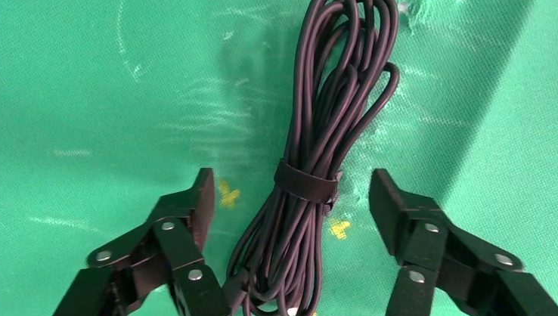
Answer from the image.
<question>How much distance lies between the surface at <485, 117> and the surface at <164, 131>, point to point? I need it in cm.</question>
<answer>Roughly 16.4 cm.</answer>
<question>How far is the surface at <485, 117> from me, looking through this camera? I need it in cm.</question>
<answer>About 17.0 cm.</answer>
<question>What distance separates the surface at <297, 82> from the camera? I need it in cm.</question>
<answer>14.8 cm or so.</answer>
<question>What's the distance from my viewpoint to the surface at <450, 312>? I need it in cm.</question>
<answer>About 19.2 cm.</answer>
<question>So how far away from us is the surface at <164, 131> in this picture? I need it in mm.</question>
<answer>Depth: 167 mm.</answer>
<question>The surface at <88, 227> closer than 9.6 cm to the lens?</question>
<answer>no</answer>
